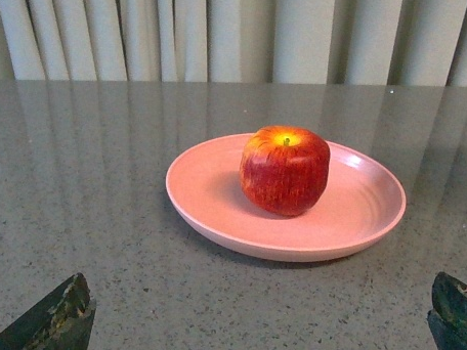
Operator: Would you mind estimating how wide the apple at column 284, row 166 is, in centimeters? A rough figure will do. Leave out the unit.
Robot: 7
Operator: In this picture, how far from the camera is the plate at column 362, row 205, in centimeters? A rough figure will do. Leave out the unit.
Robot: 35
Operator: Not the pixel distance, the real one: how far is the plate at column 362, row 205 from the apple at column 284, row 166, in centimeters? A rough figure will do. Leave out the unit.
Robot: 10
Operator: How far away from the viewer does the apple at column 284, row 166 sit, in centimeters? A rough figure will do. Leave out the unit.
Robot: 30
